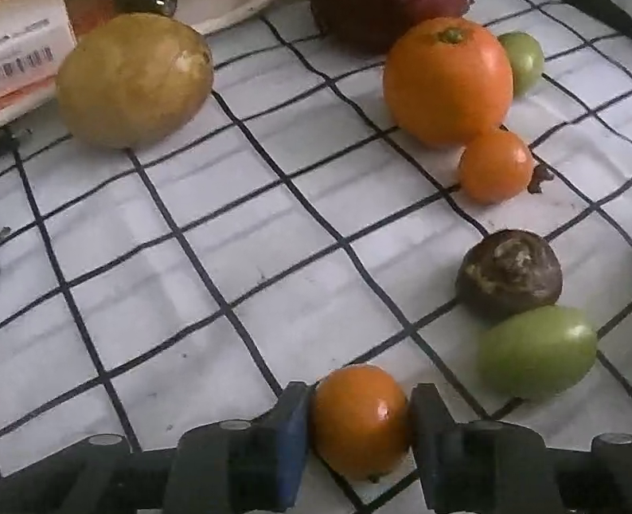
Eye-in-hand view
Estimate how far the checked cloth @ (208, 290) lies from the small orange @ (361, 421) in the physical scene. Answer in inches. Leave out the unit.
3.2
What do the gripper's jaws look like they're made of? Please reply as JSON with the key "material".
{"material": "black plastic or rubber"}
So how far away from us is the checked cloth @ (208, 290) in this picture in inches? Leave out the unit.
7.8
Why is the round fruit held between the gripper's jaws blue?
The fruit between the jaws is actually orange, not blue.
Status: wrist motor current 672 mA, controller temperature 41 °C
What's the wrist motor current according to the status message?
The wrist motor current is 672 mA.
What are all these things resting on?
A white cloth with dark grid lines
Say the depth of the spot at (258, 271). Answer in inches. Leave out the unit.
7.9
